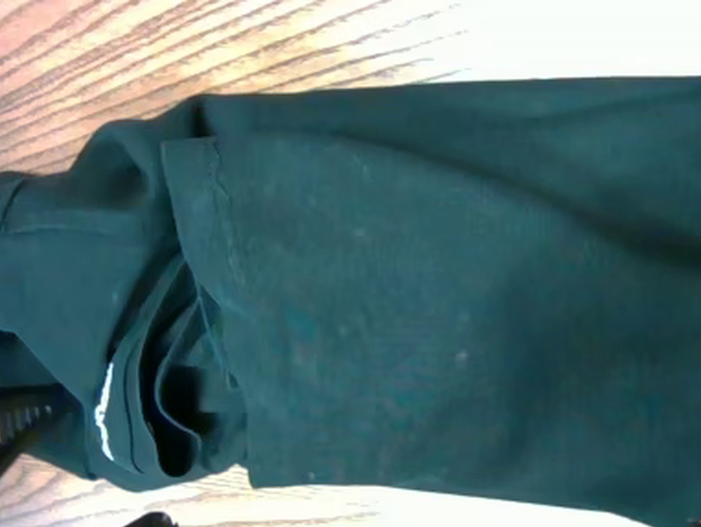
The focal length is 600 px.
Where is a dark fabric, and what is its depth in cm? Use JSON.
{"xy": [427, 286], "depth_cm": 22.8}
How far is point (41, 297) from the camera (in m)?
0.258
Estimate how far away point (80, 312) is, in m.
0.258
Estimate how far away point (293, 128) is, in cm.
25.0
